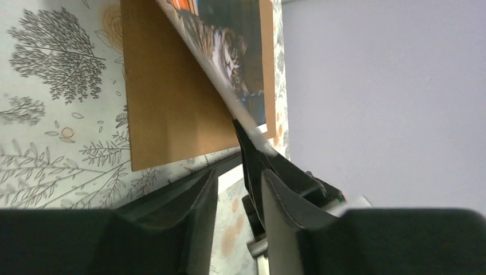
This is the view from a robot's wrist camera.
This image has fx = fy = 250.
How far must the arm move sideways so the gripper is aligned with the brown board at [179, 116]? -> 0.070 m left to line up with the brown board at [179, 116].
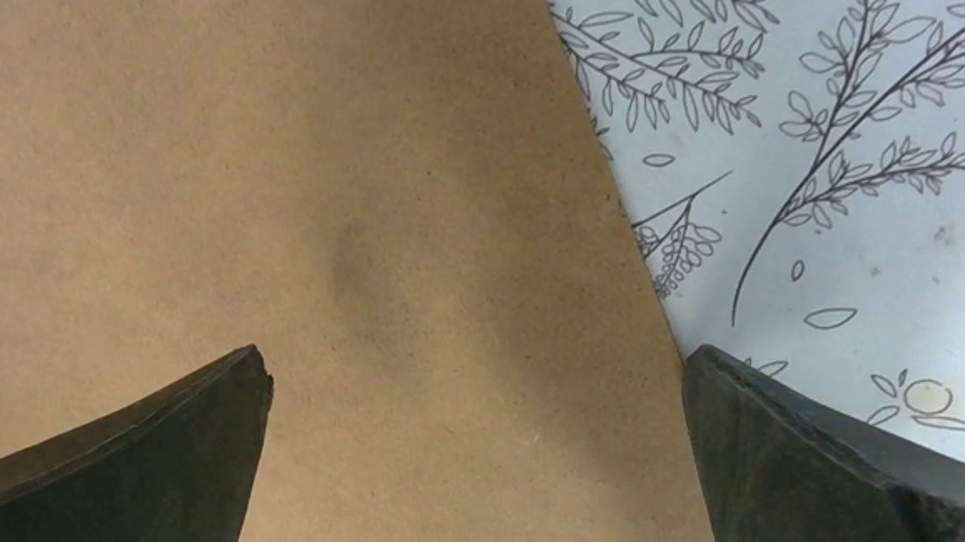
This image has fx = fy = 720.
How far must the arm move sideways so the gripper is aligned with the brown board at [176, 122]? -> 0.075 m left to line up with the brown board at [176, 122].
